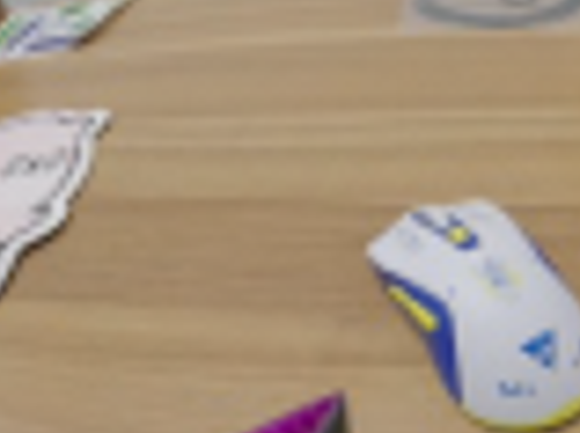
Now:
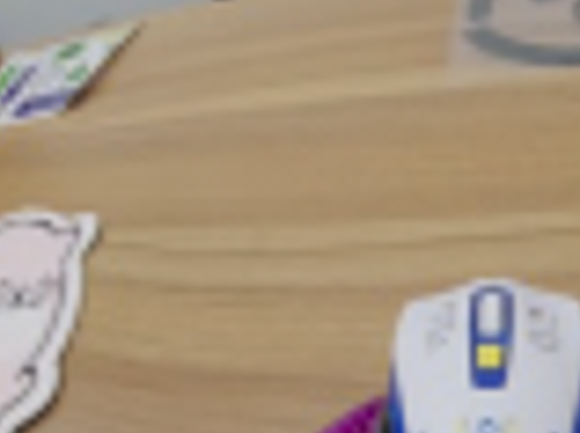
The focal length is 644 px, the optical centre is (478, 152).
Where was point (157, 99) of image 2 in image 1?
[158, 40]
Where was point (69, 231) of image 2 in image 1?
[83, 120]
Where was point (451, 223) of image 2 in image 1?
[392, 114]
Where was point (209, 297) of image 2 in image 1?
[202, 157]
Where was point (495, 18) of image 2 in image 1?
out of view
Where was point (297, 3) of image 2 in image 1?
out of view
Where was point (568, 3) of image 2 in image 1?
out of view
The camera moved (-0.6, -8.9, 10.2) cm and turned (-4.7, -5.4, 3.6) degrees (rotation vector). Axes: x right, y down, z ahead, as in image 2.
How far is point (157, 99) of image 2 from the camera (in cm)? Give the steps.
Same point in image 1: (158, 40)
Lens distortion: too large to triangulate
Depth by eye ~ 44.5 cm
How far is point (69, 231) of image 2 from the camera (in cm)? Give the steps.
Same point in image 1: (83, 120)
Lens distortion: too large to triangulate
Depth by eye ~ 33.4 cm
